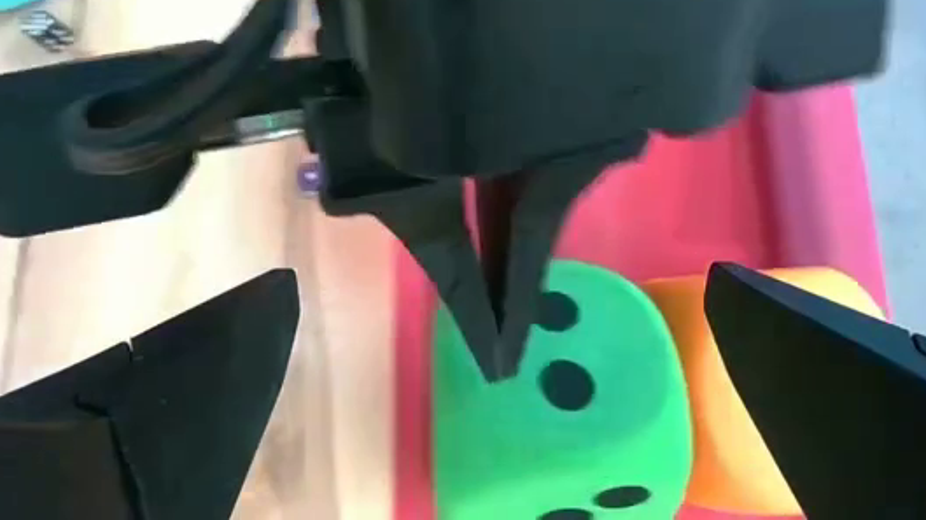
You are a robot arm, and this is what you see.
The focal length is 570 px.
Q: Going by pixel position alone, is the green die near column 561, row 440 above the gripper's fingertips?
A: No.
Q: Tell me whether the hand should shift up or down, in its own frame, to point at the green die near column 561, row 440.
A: Down.
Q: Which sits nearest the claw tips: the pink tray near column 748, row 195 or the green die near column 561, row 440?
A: The green die.
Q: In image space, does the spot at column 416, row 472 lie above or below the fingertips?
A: Below.
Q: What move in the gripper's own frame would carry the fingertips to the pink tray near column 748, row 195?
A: Right by 13.2 cm / down by 4.1 cm / forward by 17.4 cm.
